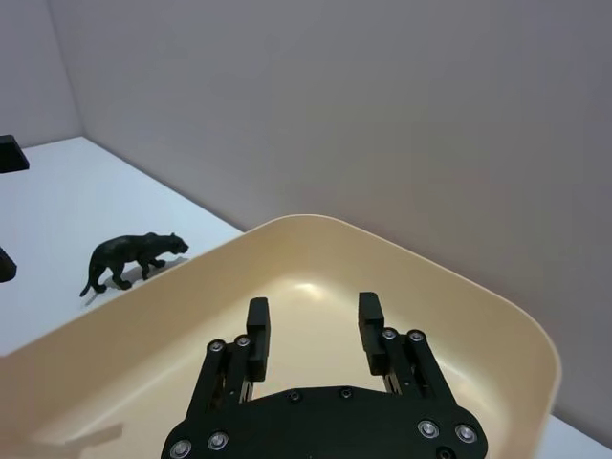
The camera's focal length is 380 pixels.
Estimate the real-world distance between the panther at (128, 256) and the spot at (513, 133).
approximately 32.8 cm

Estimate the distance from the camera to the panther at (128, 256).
approximately 35.3 cm

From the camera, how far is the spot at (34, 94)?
approximately 61.3 cm

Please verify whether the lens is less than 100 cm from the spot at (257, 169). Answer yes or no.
yes

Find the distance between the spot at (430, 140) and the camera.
approximately 25.8 cm

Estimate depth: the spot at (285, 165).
approximately 37.3 cm

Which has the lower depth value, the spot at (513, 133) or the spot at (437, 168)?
the spot at (513, 133)

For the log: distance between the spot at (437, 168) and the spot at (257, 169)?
approximately 20.2 cm

